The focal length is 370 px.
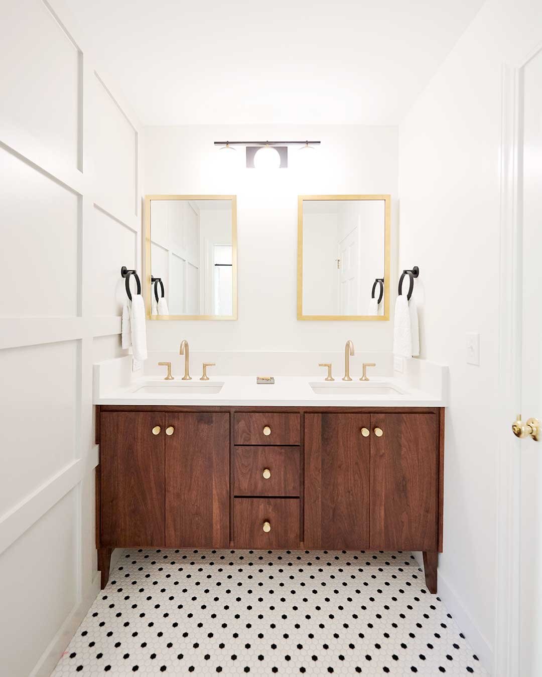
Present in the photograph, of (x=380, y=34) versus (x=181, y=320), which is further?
(x=181, y=320)

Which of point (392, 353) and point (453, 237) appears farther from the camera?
point (392, 353)

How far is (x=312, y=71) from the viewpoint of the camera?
1.74m

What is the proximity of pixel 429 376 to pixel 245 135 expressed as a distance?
68.1 inches

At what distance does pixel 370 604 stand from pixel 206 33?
8.31 feet

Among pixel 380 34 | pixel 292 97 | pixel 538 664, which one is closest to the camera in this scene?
pixel 538 664

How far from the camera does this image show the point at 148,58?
5.50 feet

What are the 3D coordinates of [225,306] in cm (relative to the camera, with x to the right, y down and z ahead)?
(-28, -20, 226)

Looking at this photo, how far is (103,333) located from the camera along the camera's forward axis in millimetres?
1747

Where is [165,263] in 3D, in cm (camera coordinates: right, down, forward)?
(-64, -46, 225)

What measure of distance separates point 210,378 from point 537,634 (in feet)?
5.60

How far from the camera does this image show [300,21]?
1469 millimetres

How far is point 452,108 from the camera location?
161 centimetres

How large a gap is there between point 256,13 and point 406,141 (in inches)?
42.2

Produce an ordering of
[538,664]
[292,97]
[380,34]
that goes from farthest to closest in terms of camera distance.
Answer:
[292,97]
[380,34]
[538,664]

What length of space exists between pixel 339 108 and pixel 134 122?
45.2 inches

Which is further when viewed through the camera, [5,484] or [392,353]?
[392,353]

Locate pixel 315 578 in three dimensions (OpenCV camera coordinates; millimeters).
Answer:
(216, 1157, 1775)

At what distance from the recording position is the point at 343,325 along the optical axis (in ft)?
7.43

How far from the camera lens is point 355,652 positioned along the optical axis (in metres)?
1.39

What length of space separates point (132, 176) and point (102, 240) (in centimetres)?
58

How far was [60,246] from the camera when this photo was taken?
1.38m

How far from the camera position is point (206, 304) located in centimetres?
225
